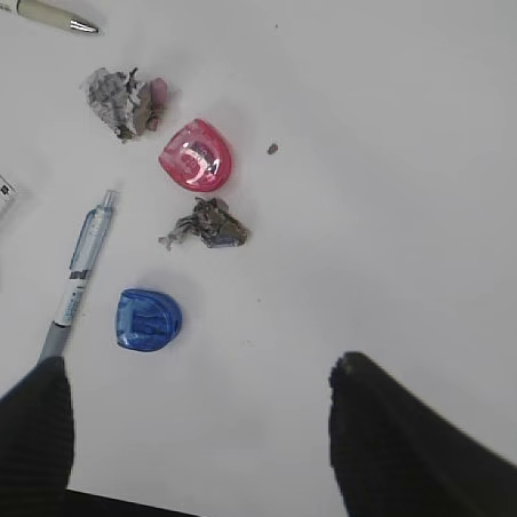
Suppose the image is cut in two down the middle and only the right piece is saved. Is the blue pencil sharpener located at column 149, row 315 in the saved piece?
no
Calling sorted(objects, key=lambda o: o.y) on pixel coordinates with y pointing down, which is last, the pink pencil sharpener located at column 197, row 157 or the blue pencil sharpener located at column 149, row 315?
the blue pencil sharpener
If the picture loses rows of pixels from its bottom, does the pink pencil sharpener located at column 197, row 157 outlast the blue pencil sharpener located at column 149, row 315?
yes
